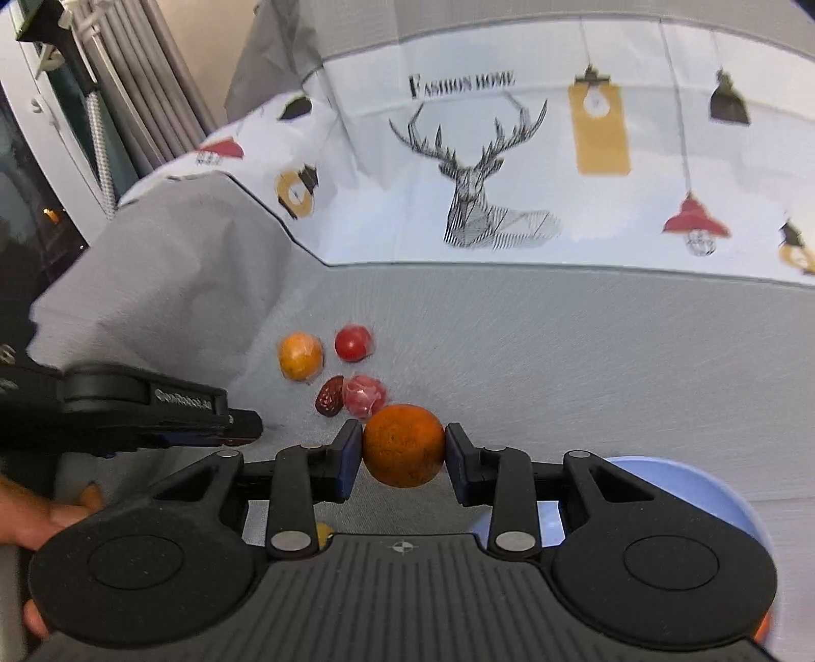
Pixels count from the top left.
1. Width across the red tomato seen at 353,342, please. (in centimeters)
3.2
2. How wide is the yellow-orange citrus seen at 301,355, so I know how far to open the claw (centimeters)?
3.9
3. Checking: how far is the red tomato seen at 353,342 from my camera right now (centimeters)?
30.5
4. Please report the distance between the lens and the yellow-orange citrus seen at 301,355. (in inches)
11.9
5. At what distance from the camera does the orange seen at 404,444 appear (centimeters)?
13.2
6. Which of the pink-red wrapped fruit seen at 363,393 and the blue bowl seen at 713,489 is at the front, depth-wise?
blue bowl
